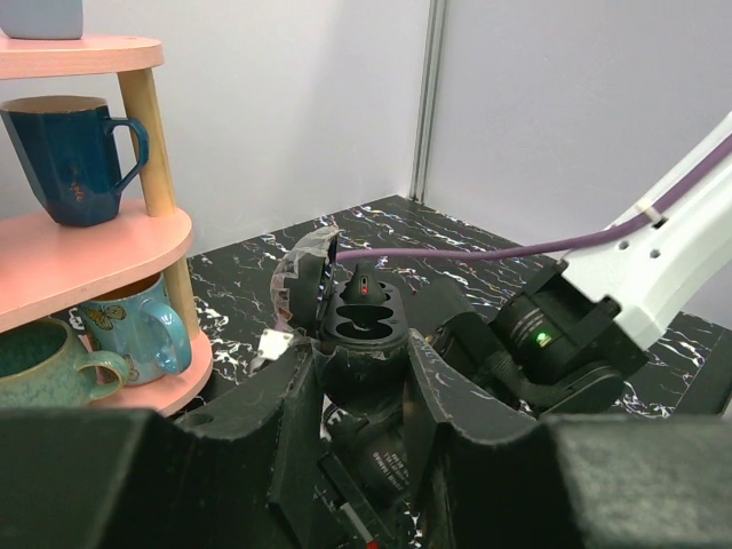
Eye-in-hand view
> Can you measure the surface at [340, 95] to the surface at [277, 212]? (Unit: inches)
roughly 10.2 inches
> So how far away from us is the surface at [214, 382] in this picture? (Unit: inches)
roughly 20.9 inches
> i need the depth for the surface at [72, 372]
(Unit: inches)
roughly 16.0 inches
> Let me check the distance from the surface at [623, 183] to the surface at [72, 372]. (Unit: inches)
roughly 33.4 inches
